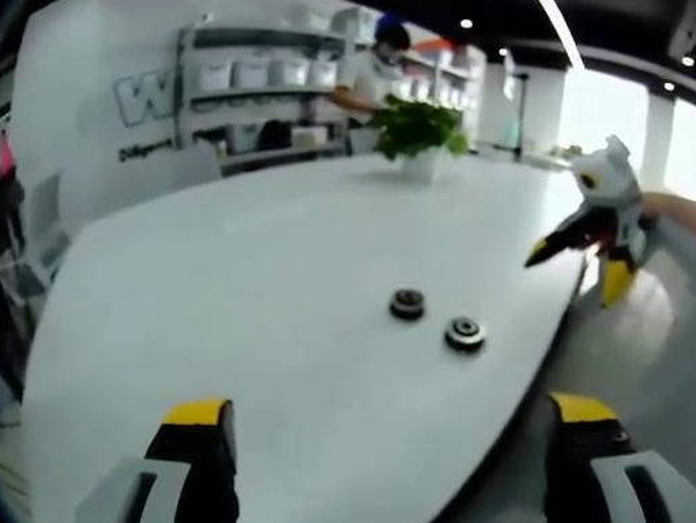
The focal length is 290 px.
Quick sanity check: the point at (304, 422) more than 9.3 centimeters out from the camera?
yes
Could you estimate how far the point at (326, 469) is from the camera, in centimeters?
17.2 centimeters
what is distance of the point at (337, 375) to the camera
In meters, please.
0.255 meters
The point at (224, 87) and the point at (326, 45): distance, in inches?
47.0 inches
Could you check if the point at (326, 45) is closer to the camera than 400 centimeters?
yes
